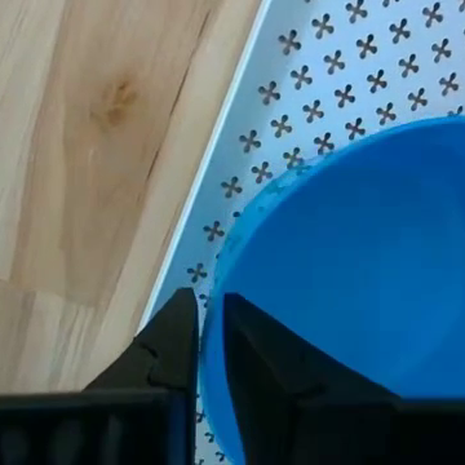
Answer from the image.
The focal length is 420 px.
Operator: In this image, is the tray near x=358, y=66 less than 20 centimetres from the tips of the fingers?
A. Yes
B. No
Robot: A.
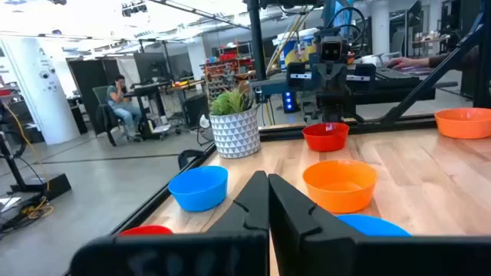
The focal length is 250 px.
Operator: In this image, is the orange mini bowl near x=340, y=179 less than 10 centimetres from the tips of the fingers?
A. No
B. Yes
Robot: A.
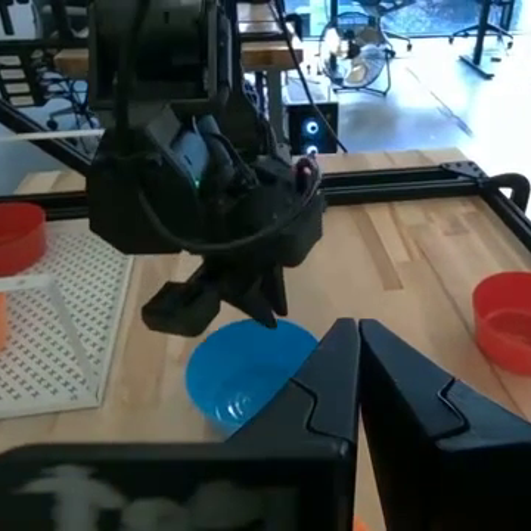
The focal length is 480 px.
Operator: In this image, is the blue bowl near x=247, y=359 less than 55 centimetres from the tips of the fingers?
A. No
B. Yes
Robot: B.
